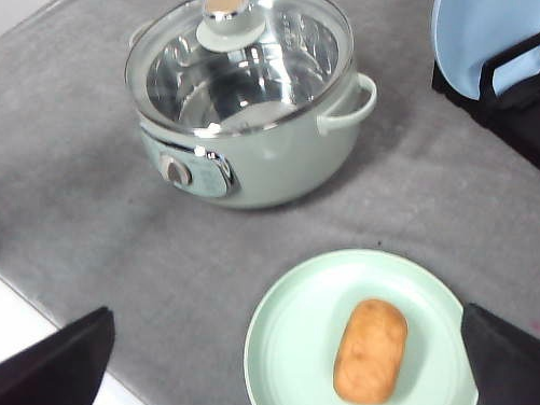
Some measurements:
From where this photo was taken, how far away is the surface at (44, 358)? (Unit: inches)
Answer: 3.3
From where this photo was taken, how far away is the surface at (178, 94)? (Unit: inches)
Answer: 22.9
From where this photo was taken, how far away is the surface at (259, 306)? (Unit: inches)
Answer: 17.9
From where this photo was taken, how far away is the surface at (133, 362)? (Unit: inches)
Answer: 18.6
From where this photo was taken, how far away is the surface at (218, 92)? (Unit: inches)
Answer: 24.4
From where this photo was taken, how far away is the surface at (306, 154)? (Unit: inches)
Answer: 18.9
